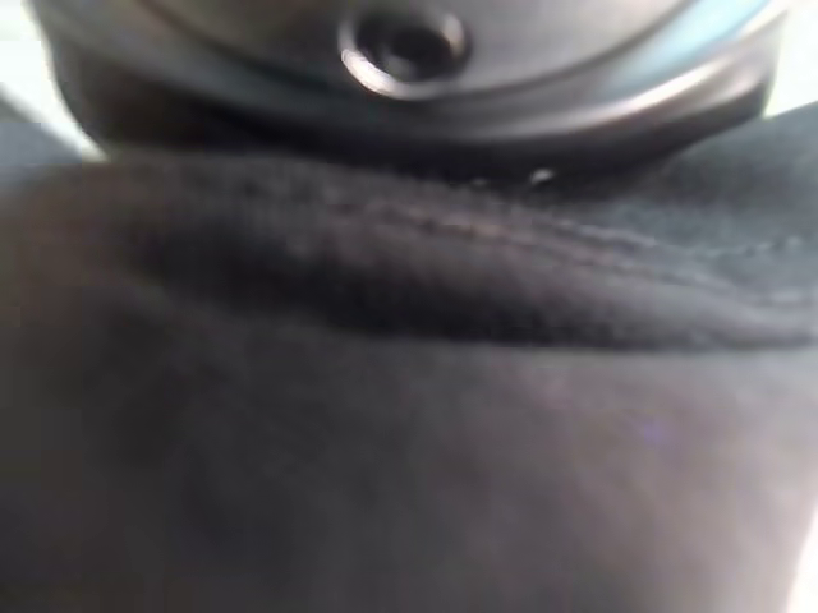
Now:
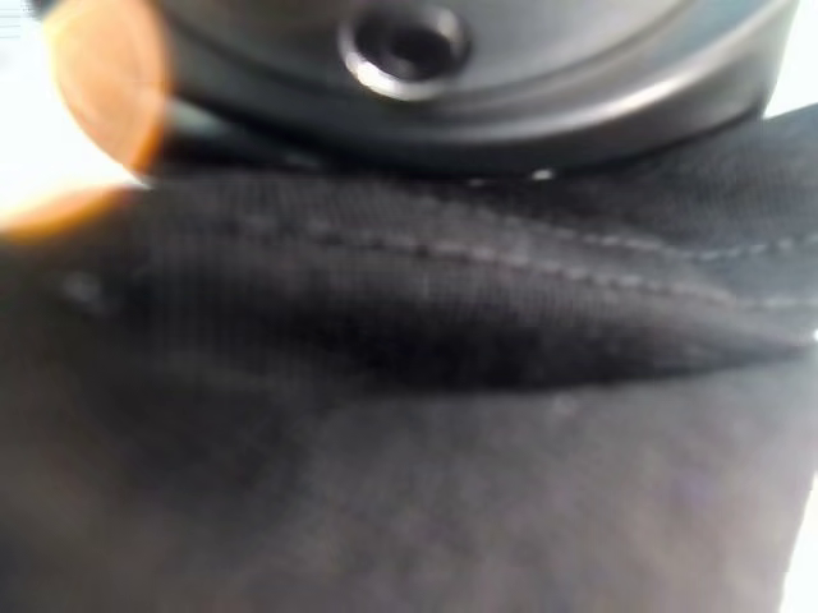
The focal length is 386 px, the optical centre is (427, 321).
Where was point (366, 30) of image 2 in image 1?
on the gripper
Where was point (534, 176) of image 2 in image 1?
on the gripper
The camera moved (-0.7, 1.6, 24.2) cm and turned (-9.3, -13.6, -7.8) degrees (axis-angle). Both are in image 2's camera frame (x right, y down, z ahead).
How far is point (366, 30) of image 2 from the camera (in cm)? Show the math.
Same point in image 1: it moves with the camera, so can't triangulate
Depth ≈ 4.5 cm
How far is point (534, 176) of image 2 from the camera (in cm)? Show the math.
Same point in image 1: it moves with the camera, so can't triangulate
Depth ≈ 5.9 cm
